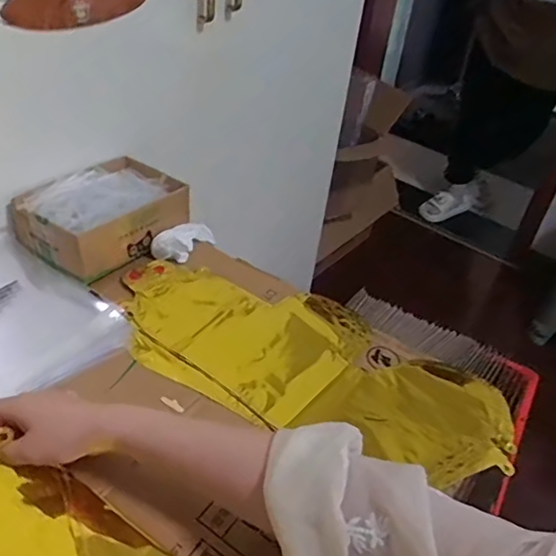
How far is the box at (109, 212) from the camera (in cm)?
72.1
